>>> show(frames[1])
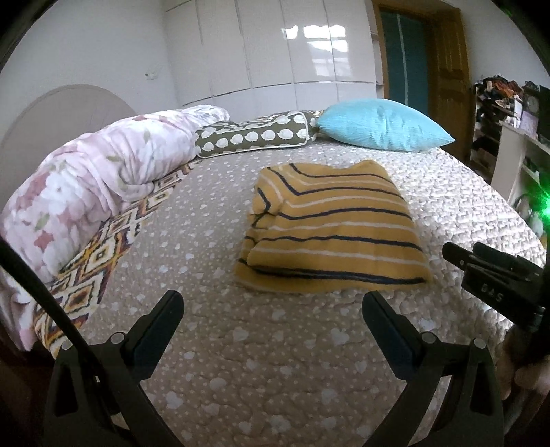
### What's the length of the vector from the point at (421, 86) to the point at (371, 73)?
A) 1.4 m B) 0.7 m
A) 1.4 m

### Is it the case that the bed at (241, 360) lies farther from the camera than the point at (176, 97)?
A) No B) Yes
A) No

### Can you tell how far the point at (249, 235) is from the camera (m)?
0.3 m

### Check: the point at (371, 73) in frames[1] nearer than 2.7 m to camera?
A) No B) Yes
B) Yes

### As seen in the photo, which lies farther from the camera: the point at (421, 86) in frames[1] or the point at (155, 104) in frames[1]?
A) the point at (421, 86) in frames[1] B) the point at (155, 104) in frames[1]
A) the point at (421, 86) in frames[1]

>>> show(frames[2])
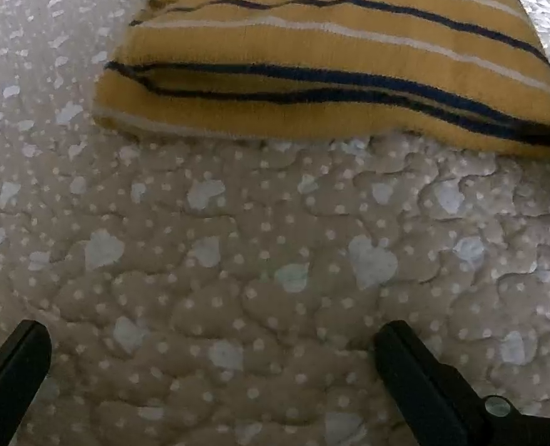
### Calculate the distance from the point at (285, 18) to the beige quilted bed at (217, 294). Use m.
0.1 m

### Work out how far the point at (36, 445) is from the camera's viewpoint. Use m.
0.1 m

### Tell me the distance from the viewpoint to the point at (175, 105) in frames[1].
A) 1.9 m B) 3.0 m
A) 1.9 m

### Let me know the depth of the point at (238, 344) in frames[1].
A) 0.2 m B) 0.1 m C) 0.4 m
A) 0.2 m

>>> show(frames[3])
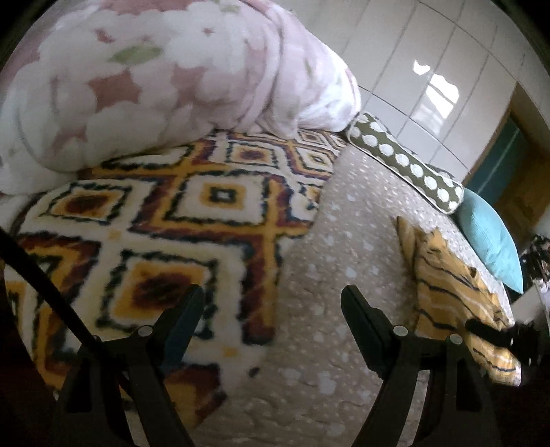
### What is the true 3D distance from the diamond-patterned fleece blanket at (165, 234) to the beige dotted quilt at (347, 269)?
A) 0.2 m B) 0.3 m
A) 0.2 m

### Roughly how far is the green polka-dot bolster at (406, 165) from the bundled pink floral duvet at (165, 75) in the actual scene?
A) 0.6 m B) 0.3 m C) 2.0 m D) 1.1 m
A) 0.6 m

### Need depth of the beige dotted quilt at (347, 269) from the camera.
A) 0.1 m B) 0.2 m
B) 0.2 m

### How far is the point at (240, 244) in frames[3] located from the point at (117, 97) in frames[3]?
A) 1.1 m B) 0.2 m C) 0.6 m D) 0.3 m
B) 0.2 m

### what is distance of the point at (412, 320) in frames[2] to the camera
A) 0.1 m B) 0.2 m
A) 0.1 m

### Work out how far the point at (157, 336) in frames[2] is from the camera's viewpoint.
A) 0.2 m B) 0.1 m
B) 0.1 m

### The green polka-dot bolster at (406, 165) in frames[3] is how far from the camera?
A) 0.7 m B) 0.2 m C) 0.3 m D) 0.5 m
D) 0.5 m

